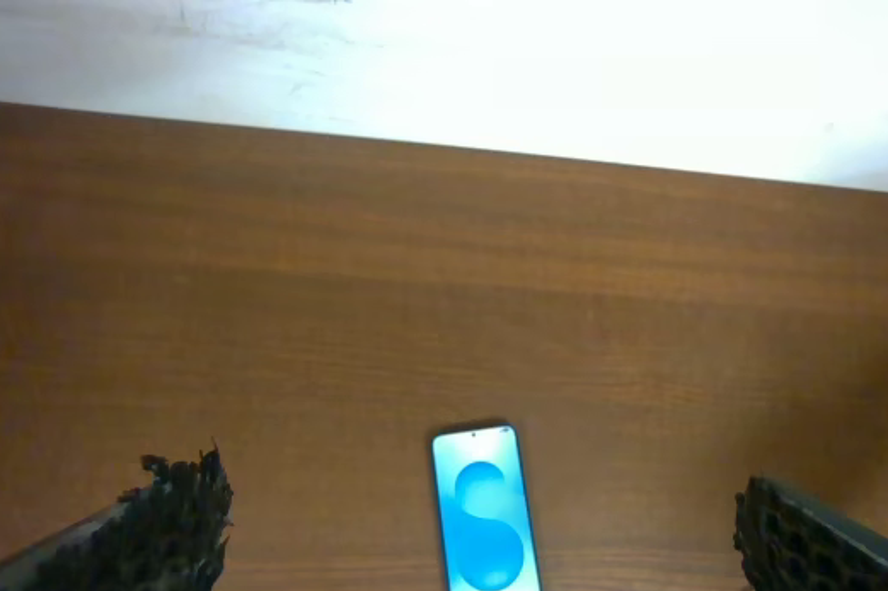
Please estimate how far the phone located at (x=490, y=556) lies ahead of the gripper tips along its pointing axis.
0.245m.
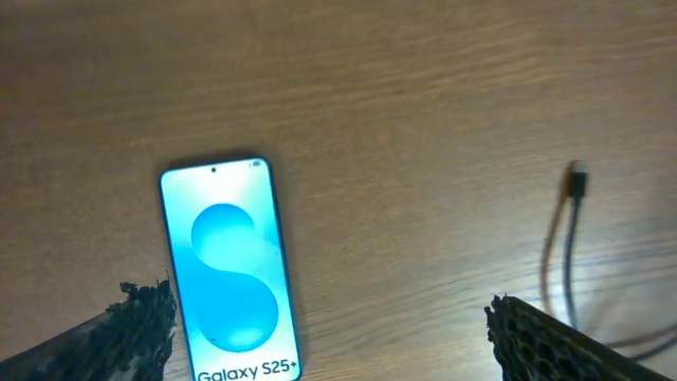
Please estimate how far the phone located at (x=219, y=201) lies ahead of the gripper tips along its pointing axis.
0.134m.
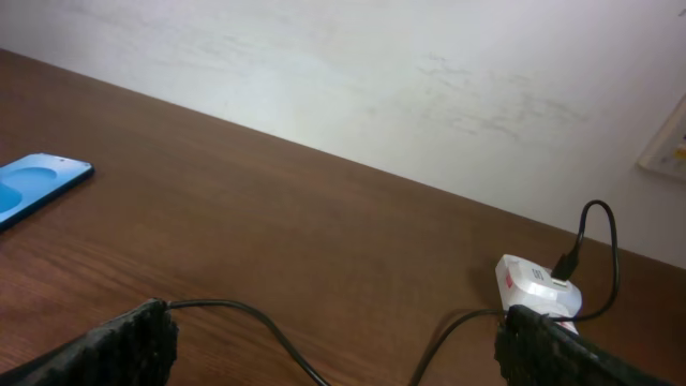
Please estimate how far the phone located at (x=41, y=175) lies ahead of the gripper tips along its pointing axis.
0.277m.
